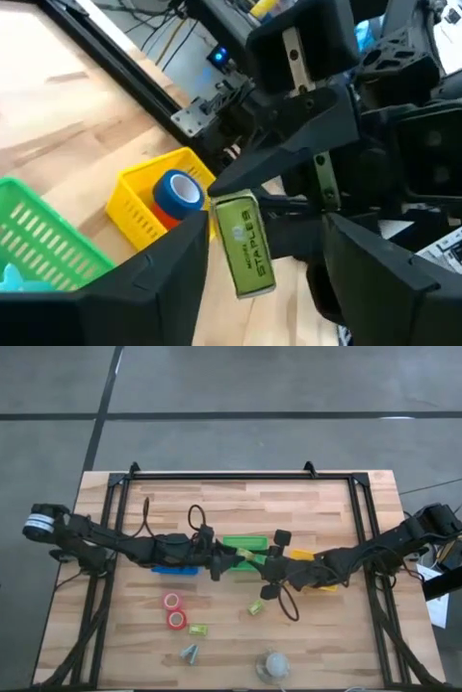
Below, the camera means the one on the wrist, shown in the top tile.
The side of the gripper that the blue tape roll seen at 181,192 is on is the left.
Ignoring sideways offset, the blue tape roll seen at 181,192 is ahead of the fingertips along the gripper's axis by 27 cm.
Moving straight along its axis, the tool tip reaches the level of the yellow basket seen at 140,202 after 22 cm.
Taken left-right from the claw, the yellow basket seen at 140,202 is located 12 cm left.
